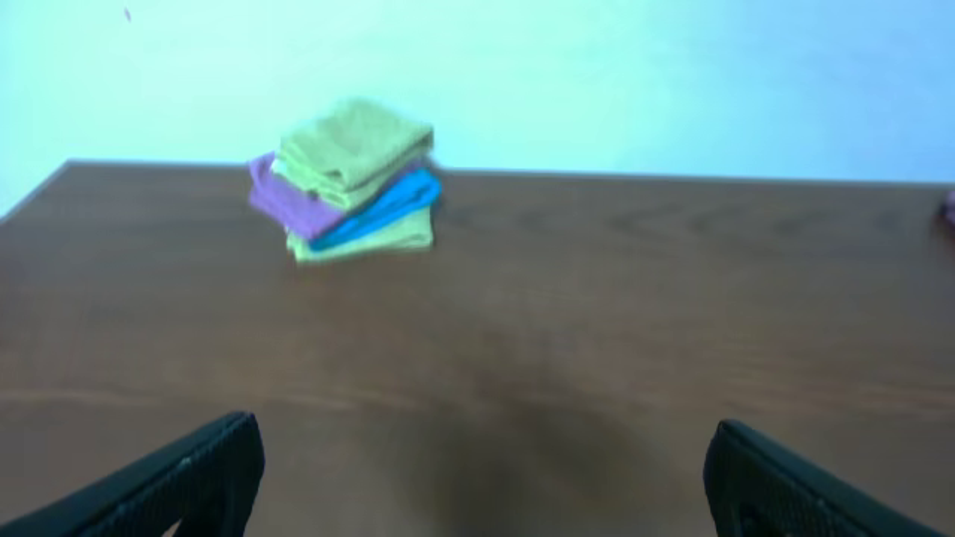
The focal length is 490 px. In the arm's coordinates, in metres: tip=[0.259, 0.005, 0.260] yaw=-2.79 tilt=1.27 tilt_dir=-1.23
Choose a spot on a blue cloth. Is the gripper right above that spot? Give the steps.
Blue cloth: at (412, 193)
Going straight down, the gripper lands: below the picture
Gap right in the picture ≈ -0.068 m
Gap up in the picture ≈ 0.390 m
Picture right, in the arm's axes = (cos(yaw), sin(yaw)) = (cos(-2.79), sin(-2.79)) = (-0.939, -0.344)
Picture up, in the arm's axes = (-sin(yaw), cos(yaw)) = (0.344, -0.939)
Move = gap right * picture right + gap up * picture up = -0.068 * (-0.939, -0.344) + 0.390 * (0.344, -0.939) = (0.198, -0.343) m
New position = tip + move = (0.259, 0.005) + (0.198, -0.343) = (0.457, -0.338) m
Length of the move = sqrt(0.198^2 + (-0.343)^2) = 0.396 m
Lined up (within 0.02 m)? 0.396 >= 0.02, so no
